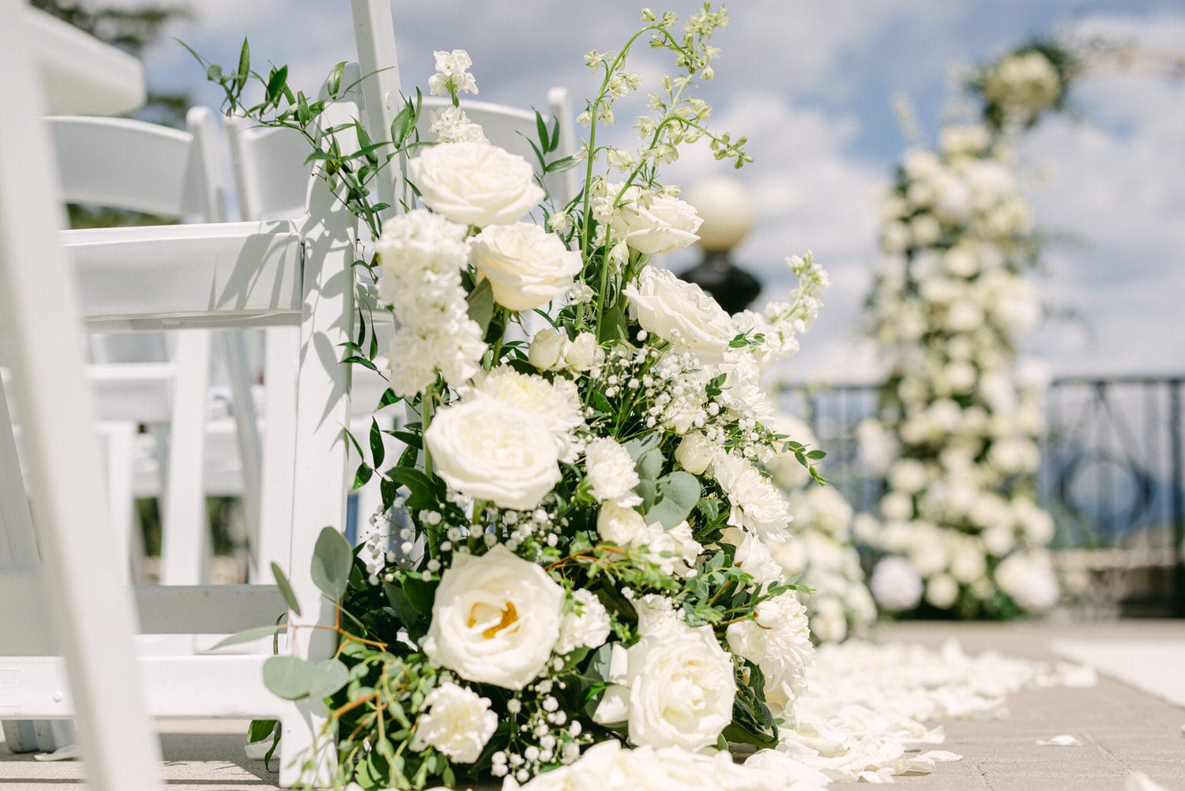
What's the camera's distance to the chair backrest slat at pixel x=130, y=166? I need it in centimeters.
Estimated at 195.1 centimeters.

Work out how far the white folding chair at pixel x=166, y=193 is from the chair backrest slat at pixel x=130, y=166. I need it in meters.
Roughly 0.075 meters.

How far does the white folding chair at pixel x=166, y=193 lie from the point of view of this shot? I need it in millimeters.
It's roughly 2013 millimeters from the lens.

